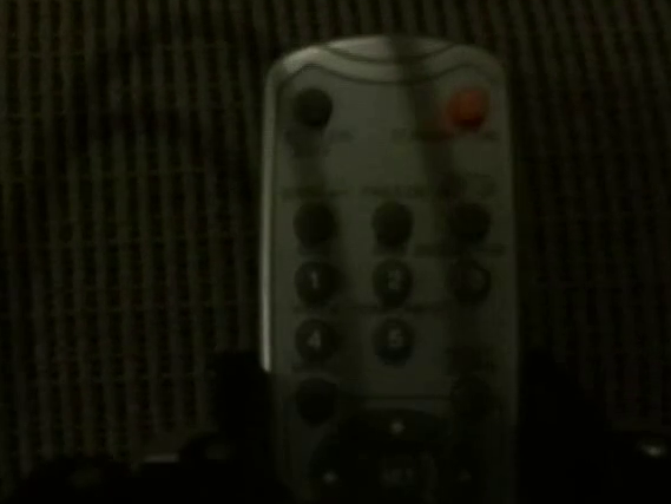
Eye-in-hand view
Q1. Looking at this photo, what's the depth of point column 663, row 19?
A1. 211 millimetres

Q2. What's the range from the camera to point column 349, row 358?
A2. 155 millimetres

Q3. For this image, determine the depth of point column 482, row 91.
A3. 161 millimetres

Q4. Estimate the distance between the camera and point column 578, row 135.
A4. 199 millimetres

Q5. distance from camera to the grey remote control at column 390, row 157?
A5. 159 millimetres

Q6. Find the depth of point column 363, row 298.
A6. 156 millimetres

Q7. Is point column 105, row 362 more distant from the camera than 80 millimetres? Return a boolean.
A7. true

Q8. Has point column 421, row 247 got more than 70 millimetres of space between it and the camera? Return a boolean.
A8. true

